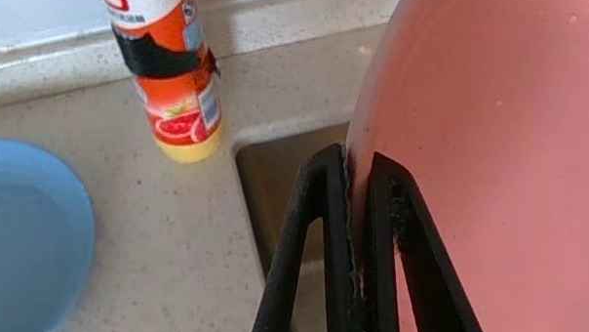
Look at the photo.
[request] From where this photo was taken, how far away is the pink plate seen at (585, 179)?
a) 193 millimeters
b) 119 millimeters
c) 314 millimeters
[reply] a
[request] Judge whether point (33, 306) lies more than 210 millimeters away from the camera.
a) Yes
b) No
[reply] a
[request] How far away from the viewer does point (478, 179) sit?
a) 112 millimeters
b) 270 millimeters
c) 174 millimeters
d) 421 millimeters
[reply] c
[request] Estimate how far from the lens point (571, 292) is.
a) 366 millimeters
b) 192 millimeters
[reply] b
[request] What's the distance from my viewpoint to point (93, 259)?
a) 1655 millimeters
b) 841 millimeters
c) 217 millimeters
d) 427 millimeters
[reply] d
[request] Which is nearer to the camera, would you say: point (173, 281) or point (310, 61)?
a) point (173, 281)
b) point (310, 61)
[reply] a
